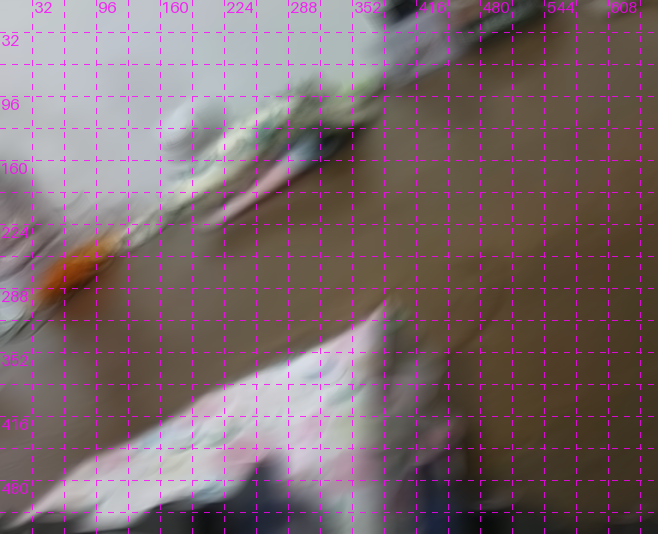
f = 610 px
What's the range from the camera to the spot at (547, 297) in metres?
0.207 m.
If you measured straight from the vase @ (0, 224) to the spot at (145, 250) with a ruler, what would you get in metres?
0.440 m.
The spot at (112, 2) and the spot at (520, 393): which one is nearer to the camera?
The spot at (520, 393).
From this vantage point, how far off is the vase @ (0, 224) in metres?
1.053 m.
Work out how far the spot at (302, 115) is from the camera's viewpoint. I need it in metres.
0.583 m.
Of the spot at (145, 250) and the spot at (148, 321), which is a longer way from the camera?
The spot at (145, 250).
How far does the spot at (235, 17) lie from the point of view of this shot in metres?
0.817 m.
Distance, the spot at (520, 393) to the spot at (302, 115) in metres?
0.455 m.
